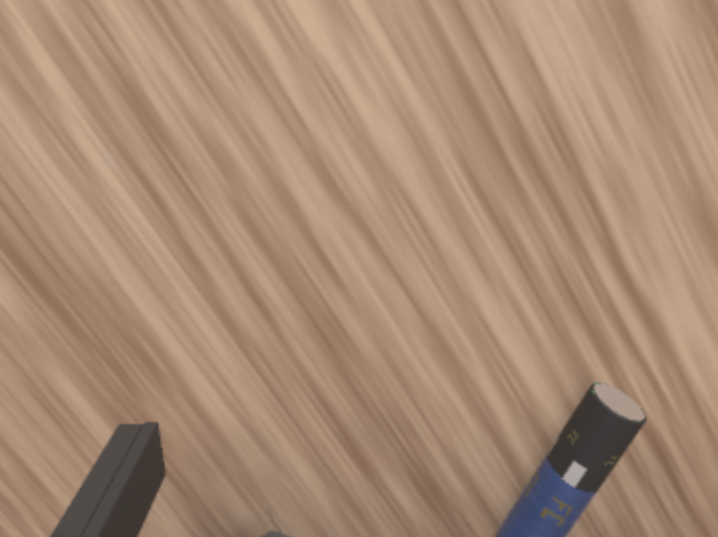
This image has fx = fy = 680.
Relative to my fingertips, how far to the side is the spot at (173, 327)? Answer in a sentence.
Relative to the jaws, the side-to-side position of the spot at (173, 327) is 6.3 cm left.

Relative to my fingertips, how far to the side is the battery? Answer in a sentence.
Relative to the jaws, the side-to-side position of the battery is 3.2 cm right.

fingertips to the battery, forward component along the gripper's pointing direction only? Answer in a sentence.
The approach depth from the fingertips to the battery is about 5.3 cm.

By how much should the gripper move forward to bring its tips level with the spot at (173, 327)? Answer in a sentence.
In the gripper's forward direction, the gap from the tips to the spot at (173, 327) measures 6.7 cm.

